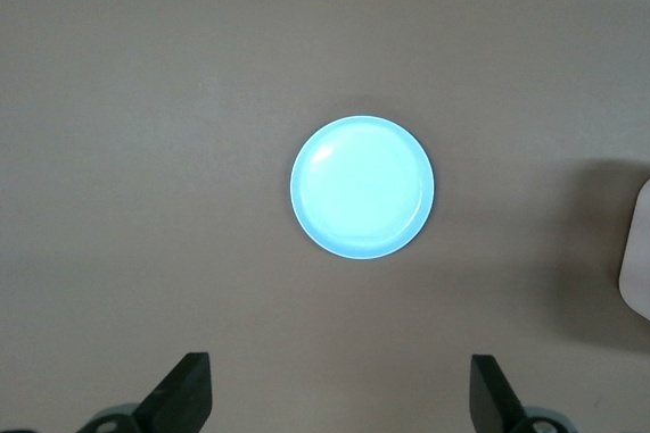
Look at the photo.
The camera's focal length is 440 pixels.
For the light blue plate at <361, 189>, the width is 187 mm.
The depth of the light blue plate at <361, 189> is 584 mm.
